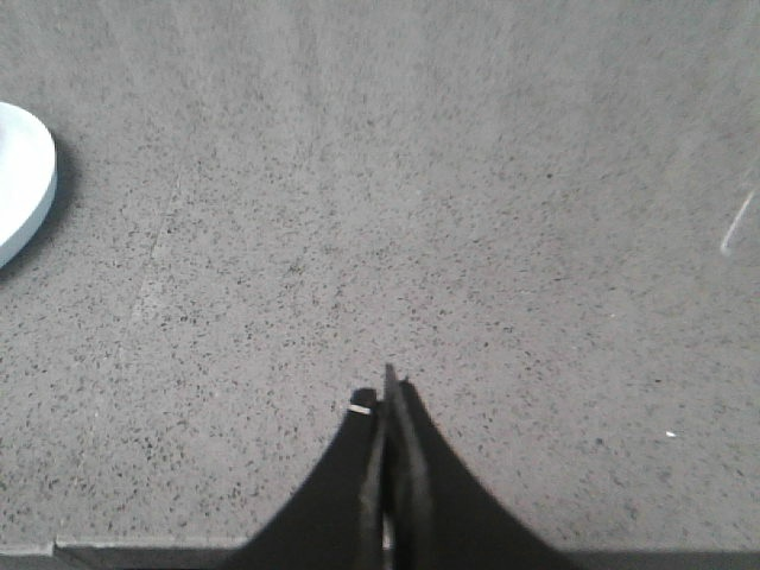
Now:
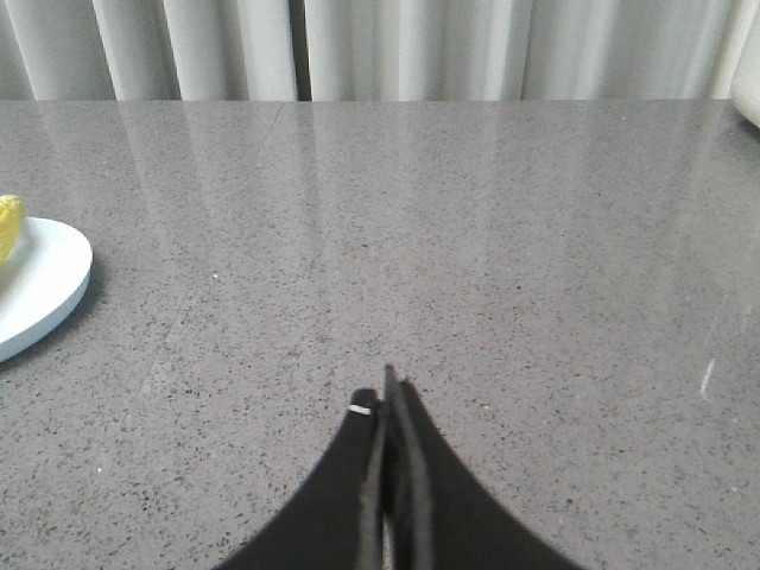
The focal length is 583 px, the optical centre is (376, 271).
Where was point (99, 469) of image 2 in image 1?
[96, 413]
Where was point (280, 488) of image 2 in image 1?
[291, 431]
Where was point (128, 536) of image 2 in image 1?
[135, 488]
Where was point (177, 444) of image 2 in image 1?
[177, 382]
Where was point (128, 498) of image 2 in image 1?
[131, 445]
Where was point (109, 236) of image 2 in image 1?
[74, 117]
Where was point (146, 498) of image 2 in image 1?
[149, 445]
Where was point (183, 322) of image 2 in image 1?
[169, 230]
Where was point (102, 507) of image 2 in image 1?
[104, 457]
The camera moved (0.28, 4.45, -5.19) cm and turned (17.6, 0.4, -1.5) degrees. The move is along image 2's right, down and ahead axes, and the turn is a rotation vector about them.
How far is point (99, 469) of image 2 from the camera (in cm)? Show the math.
Same point in image 1: (96, 413)
Lens distortion: small
Without the rotation = (96, 413) rotated by (-17.6, -0.4, 1.5) degrees = (46, 617)
Parallax in y = 617 - 469 = 148 px
Pixels from centre = 617 - 271 = 346 px
Depth = (focal length * move down - pixels from centre * move ahead) / parallax = (583 * 4.45 - 346 * (-5.19)) / 148 = (2594.35 - (-1795.74)) / 148 = 4390.09 / 148 = 29.7 cm
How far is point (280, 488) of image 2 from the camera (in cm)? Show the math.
Same point in image 1: (291, 431)
Lens distortion: small
Without the rotation = (291, 431) rotated by (-17.6, -0.4, 1.5) degrees = (266, 646)
Parallax in y = 646 - 488 = 158 px
Pixels from centre = 646 - 271 = 375 px
Depth = (focal length * move down - pixels from centre * move ahead) / parallax = (583 * 4.45 - 375 * (-5.19)) / 158 = (2594.35 - (-1946.25)) / 158 = 4540.6 / 158 = 28.7 cm
